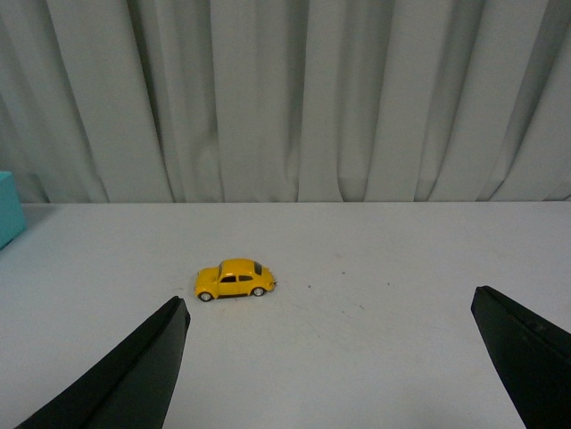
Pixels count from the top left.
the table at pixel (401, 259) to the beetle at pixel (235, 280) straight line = 26.2cm
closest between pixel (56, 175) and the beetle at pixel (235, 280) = the beetle at pixel (235, 280)
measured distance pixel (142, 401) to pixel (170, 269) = 46.8cm
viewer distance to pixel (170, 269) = 52.3cm
